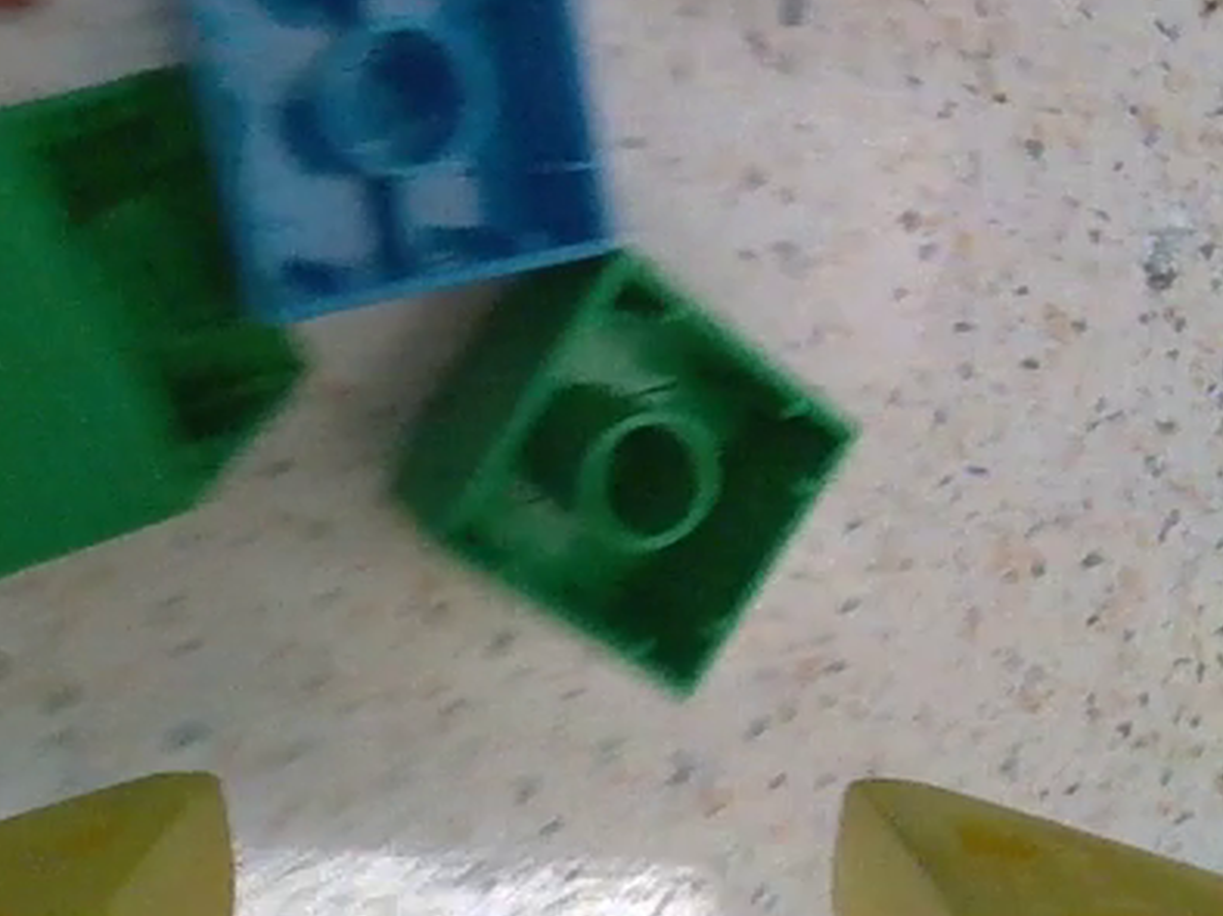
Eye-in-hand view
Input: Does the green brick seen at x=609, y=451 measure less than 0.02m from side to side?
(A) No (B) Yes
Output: A
